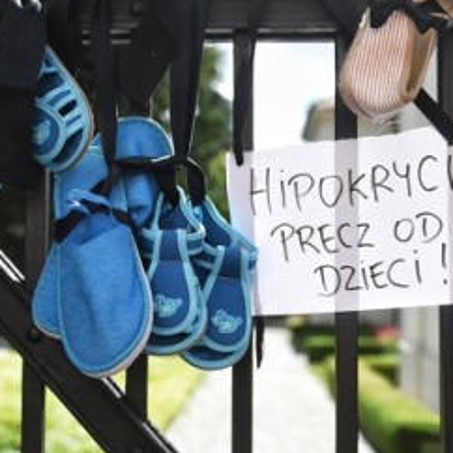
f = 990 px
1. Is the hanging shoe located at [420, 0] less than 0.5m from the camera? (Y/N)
N.
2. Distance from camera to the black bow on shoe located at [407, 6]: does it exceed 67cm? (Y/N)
Y.
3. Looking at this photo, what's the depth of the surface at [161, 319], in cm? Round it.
99cm.
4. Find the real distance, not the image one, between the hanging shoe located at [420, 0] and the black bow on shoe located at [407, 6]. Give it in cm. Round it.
3cm.
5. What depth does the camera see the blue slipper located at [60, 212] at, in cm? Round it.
104cm.
